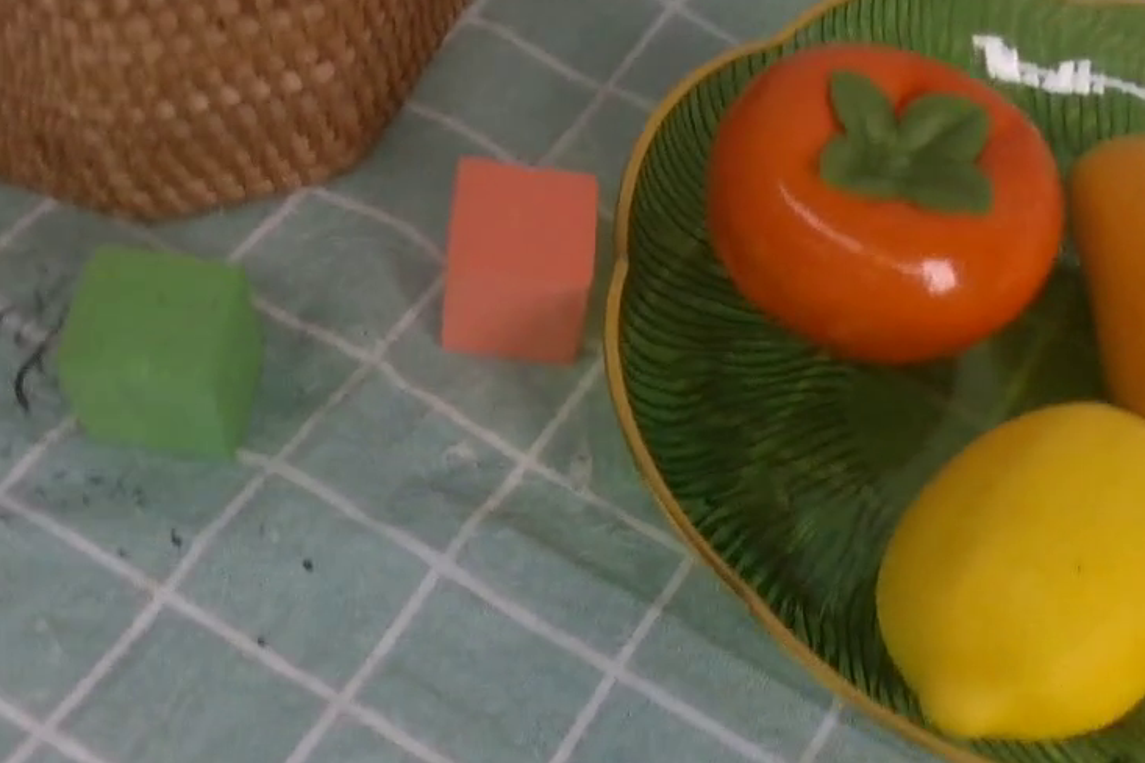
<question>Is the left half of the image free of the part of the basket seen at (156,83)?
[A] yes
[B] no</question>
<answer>[B]</answer>
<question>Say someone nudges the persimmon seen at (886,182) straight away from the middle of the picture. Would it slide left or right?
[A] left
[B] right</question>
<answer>[B]</answer>
